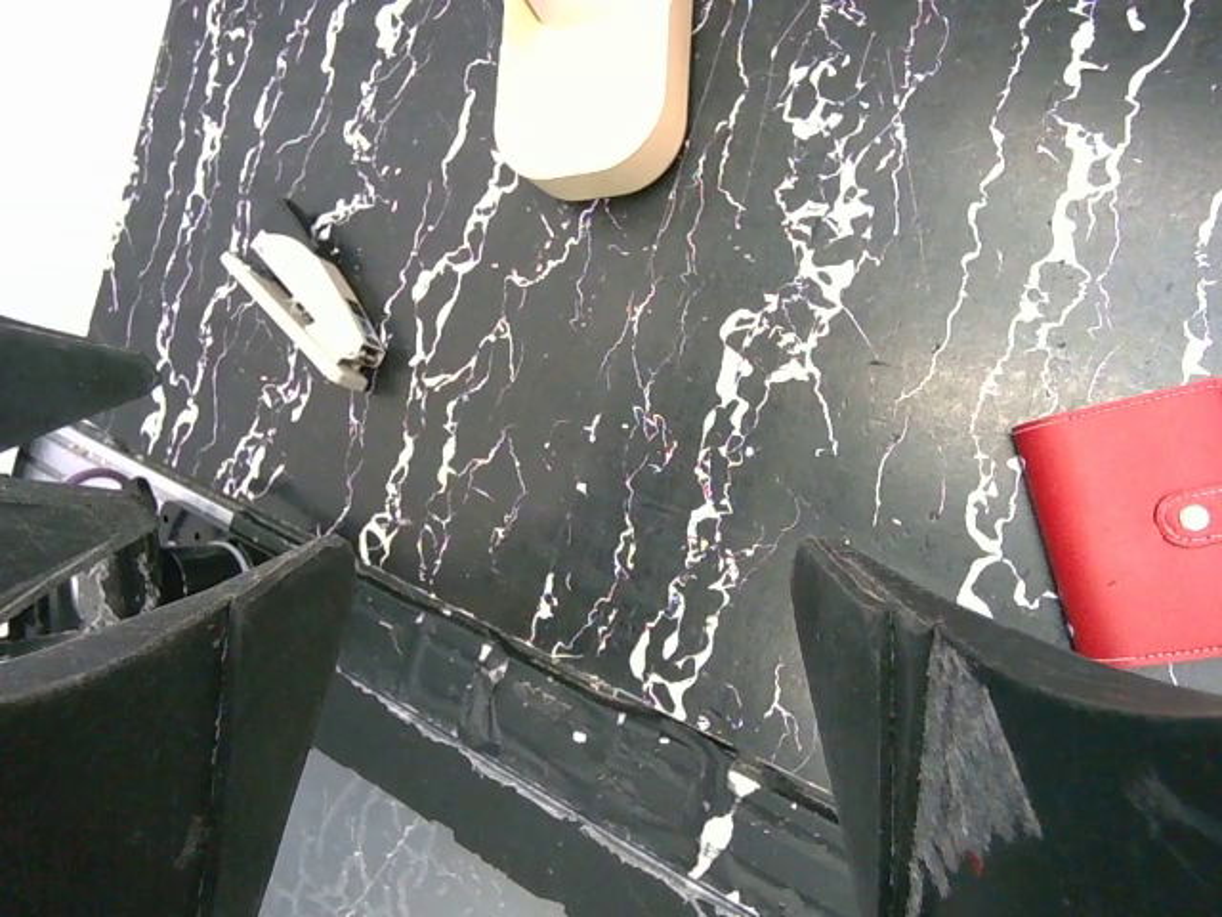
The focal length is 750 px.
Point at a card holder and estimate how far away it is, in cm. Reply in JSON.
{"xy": [1127, 545], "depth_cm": 29.6}
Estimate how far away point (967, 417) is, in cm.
34.3
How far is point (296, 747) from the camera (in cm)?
12.0
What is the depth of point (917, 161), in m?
0.360
